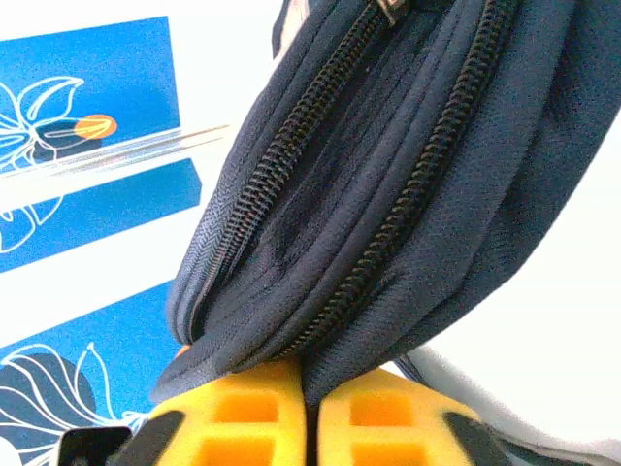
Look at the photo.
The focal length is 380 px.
For pixel [192, 323] versus pixel [144, 29], the deeper object is pixel [144, 29].
Of pixel [179, 38] and pixel [370, 134], nearest the camera position is pixel [370, 134].
The estimated depth of pixel [511, 130] from the camera is 66 mm.
